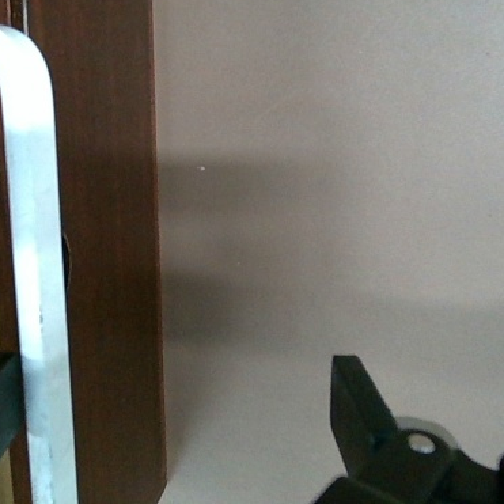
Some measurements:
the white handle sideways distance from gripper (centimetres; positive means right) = -3.6
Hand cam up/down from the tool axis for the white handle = up
